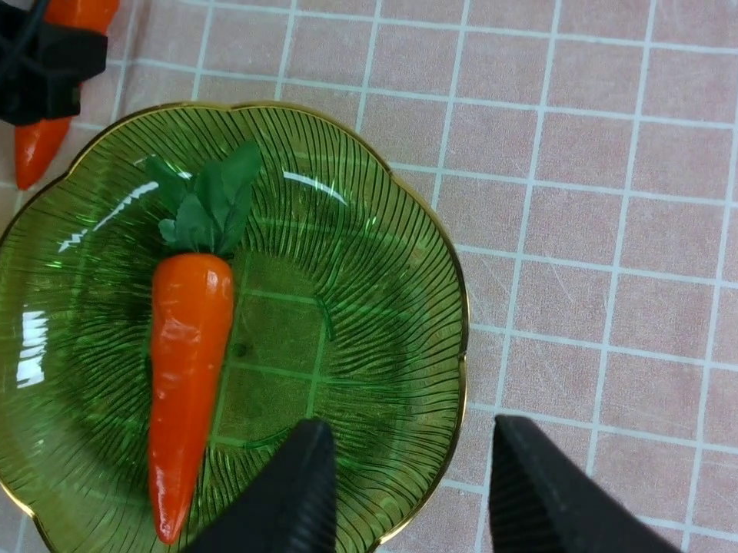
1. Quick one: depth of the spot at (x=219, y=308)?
34.6 cm
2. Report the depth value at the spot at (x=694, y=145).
35.1 cm
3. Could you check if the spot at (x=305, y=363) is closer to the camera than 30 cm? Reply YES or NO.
NO
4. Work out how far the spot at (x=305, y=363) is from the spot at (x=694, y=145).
22.8 cm
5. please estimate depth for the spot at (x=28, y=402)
36.3 cm
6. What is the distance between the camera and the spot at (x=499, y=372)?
35.0 cm
